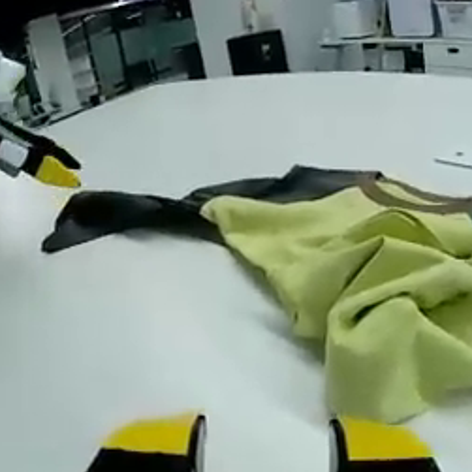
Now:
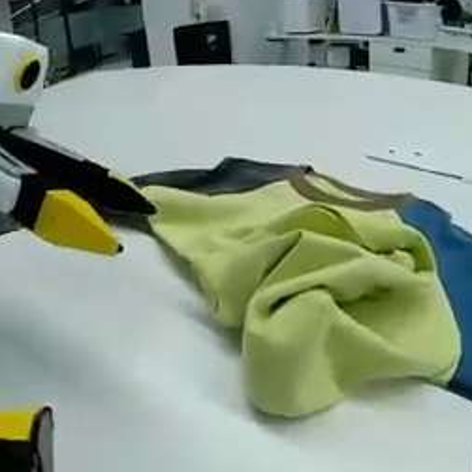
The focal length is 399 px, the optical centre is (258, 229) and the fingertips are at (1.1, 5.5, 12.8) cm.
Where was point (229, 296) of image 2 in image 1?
[309, 306]
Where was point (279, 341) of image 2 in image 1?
[363, 351]
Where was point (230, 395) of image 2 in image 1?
[312, 407]
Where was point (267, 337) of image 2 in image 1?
[352, 347]
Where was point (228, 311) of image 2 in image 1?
[308, 321]
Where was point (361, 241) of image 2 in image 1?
[442, 246]
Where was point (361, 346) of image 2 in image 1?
[446, 354]
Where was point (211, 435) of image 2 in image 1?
[294, 448]
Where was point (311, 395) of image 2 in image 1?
[394, 406]
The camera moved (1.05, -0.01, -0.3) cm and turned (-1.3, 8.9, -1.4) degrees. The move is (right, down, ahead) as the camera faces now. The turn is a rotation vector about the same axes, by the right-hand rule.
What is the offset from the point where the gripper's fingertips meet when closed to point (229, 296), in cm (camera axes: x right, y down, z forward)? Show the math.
In image 1: (309, 306)
Lens distortion: too large to triangulate
Depth by eye ≈ 23.4 cm
Right of the camera = (x − centre x) × depth ÷ focal length = (229 − 258) × 23.4 ÷ 399 = -1.7 cm
Down from the camera = (y − centre y) × depth ÷ focal length = (296 − 229) × 23.4 ÷ 399 = 3.9 cm
From the fingertips = (right, down, depth) − fingertips = (-1.7, 3.9, 23.4) − (1.1, 5.5, 12.8) = (-2.8, -1.6, 10.6) cm
Would the fingertips close on that exact spot? no
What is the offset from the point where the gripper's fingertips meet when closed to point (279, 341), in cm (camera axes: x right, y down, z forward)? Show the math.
In image 1: (363, 351)
Lens distortion: too large to triangulate
Depth by eye ≈ 17.9 cm
Right of the camera ≈ 1.0 cm
Down from the camera ≈ 5.2 cm
From the fingertips = (right, down, depth) − fingertips = (1.0, 5.2, 17.9) − (1.1, 5.5, 12.8) = (-0.1, -0.3, 5.1) cm
Would the fingertips close on that exact spot? no
